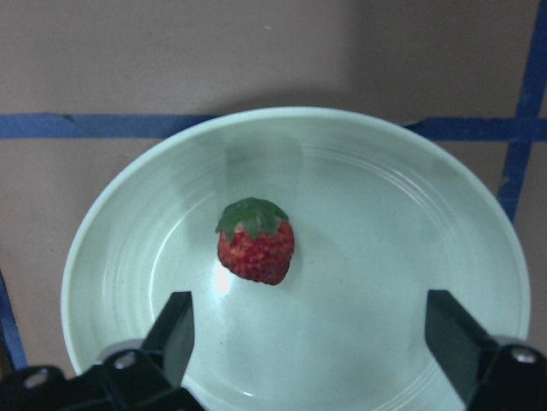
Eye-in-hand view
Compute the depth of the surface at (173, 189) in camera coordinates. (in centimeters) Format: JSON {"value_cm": 15.9}
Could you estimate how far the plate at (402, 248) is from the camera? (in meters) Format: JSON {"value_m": 0.175}
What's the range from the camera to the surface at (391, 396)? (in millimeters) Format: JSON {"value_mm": 202}
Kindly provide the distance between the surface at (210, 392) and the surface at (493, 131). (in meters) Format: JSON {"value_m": 0.180}
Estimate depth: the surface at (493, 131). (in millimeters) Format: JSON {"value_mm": 163}
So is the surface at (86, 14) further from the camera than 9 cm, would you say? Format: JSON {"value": true}
